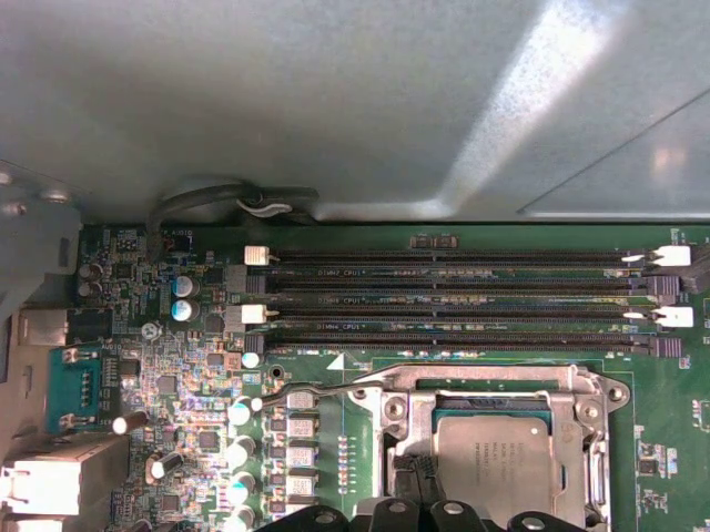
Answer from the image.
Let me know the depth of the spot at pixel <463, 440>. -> Approx. 15.3 cm
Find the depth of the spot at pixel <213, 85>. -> Approx. 7.4 cm
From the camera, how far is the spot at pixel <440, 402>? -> Approx. 15.8 cm
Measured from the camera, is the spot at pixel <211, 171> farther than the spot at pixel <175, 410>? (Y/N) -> N
